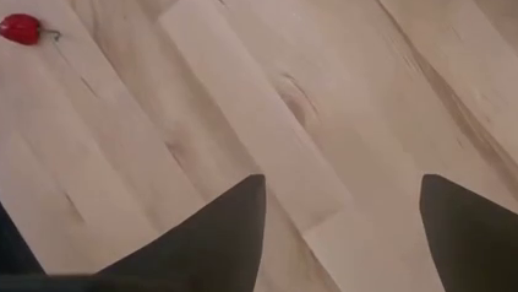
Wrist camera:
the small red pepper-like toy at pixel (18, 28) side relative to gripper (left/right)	left
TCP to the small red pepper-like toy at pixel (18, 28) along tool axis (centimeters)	20.4
